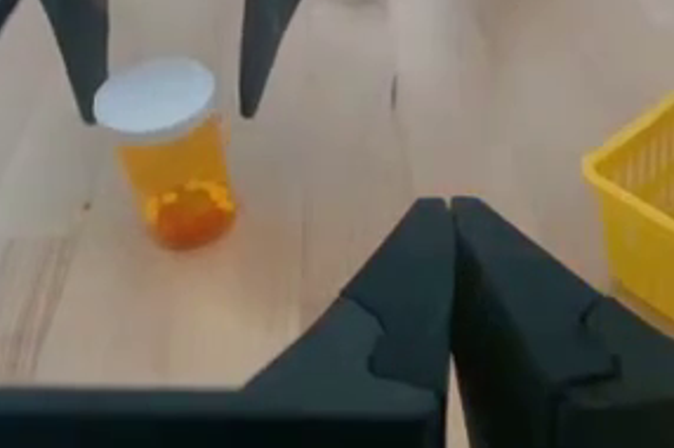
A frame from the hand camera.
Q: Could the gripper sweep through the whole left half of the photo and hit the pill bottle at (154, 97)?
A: yes
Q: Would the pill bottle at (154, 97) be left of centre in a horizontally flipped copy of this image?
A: no
